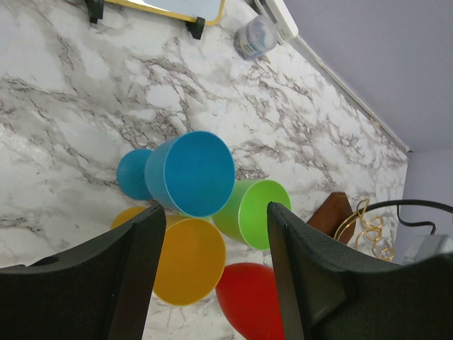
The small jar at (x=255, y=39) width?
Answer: 0.075 m
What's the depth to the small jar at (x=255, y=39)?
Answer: 0.466 m
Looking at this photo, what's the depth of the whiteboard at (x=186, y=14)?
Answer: 0.411 m
